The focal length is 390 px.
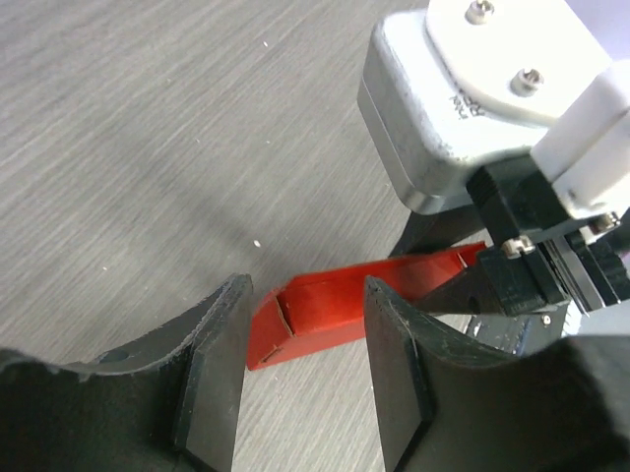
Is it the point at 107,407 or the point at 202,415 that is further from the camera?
the point at 202,415

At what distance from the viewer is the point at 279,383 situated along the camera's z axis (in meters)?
0.254

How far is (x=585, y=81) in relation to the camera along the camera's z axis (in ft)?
0.232

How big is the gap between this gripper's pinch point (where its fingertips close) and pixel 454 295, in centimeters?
6.6

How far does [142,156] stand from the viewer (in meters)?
0.252

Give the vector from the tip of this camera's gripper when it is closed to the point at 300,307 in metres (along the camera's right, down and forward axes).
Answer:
(-0.004, 0.015, 0.034)

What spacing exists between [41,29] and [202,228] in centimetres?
16.2

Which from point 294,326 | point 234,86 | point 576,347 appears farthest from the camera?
point 234,86

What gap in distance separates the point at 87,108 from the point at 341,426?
0.883ft

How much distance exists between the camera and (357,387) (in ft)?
0.912

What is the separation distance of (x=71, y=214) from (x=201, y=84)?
13.1 cm

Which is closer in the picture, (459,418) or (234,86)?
(459,418)

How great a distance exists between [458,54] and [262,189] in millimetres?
223

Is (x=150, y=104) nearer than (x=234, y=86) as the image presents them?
Yes

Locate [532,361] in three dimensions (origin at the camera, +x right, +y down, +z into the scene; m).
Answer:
(0.023, 0.013, 0.040)

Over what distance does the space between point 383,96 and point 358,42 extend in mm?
329

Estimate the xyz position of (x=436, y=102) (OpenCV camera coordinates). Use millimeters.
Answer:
(23, -26, 72)

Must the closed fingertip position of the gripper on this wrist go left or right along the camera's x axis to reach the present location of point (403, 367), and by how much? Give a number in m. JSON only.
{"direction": "right", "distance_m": 0.023}

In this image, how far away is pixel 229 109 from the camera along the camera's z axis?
0.291 metres

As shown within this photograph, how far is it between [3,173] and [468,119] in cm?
25.1

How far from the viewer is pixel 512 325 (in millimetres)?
362

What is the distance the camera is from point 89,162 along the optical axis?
0.237 meters

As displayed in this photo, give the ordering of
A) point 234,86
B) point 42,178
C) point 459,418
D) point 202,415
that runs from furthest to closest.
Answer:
point 234,86, point 42,178, point 202,415, point 459,418

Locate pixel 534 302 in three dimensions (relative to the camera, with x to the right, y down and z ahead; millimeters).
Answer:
(64, 19, 113)

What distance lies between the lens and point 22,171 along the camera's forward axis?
22.0cm

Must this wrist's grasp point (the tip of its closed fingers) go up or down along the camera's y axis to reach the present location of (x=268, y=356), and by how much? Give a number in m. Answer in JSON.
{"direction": "down", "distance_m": 0.047}

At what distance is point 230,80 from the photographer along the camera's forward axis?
0.297 metres
